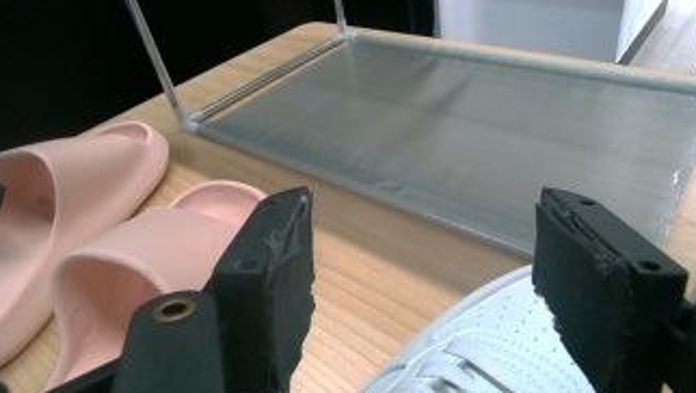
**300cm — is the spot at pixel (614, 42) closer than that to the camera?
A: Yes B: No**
A: Yes

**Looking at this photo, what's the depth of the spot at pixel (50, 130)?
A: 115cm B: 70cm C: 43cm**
A: 115cm

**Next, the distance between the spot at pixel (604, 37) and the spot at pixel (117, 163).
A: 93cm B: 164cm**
B: 164cm

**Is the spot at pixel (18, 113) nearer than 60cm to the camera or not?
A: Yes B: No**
B: No

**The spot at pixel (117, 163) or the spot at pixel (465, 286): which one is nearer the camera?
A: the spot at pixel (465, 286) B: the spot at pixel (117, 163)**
A: the spot at pixel (465, 286)

